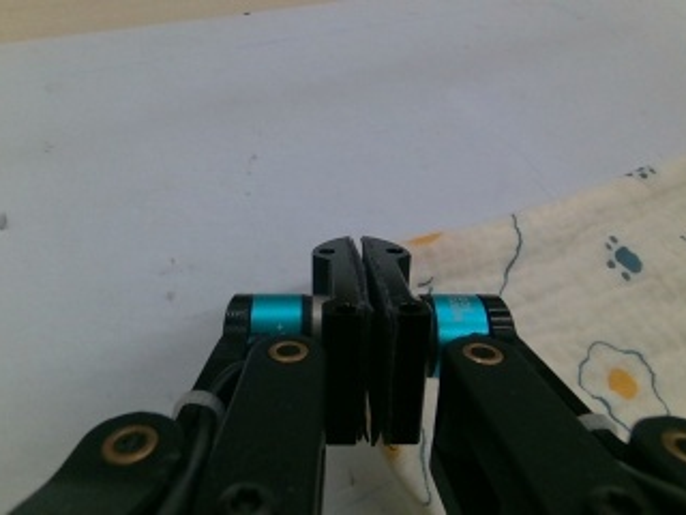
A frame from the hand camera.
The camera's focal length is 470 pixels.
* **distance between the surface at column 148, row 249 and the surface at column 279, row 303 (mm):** 74
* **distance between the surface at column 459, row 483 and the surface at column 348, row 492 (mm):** 52
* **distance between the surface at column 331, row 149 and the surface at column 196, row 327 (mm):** 89
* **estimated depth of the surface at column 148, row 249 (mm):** 142
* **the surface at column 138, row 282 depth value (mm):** 135
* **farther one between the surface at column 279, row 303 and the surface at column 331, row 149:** surface at column 331, row 149
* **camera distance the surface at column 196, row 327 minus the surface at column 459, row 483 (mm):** 59
